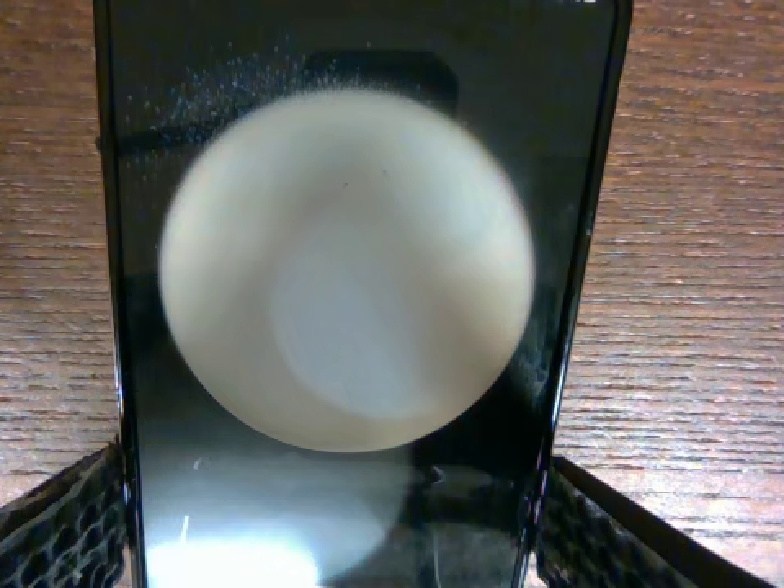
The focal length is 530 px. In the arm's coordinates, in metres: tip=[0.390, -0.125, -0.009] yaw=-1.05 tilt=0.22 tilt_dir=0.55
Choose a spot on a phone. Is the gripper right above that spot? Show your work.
Phone: at (255, 508)
Where the gripper would land: (336, 482)
Gap right in the image ≈ -0.015 m
Gap up in the image ≈ -0.005 m
Image right, in the arm's axes = (cos(yaw), sin(yaw)) = (cos(-1.05), sin(-1.05)) = (0.498, -0.867)
Image up, in the arm's axes = (-sin(yaw), cos(yaw)) = (0.867, 0.498)
Move = gap right · image right + gap up · image up = -0.015 · (0.498, -0.867) + (-0.005) · (0.867, 0.498) = (-0.012, 0.011) m
New position = tip + move = (0.390, -0.125) + (-0.012, 0.011) = (0.378, -0.114) m
Distance to move = √((-0.012)² + 0.011²) = 0.016 m
Lined up (within 0.02 m)? 0.016 < 0.02, so yes
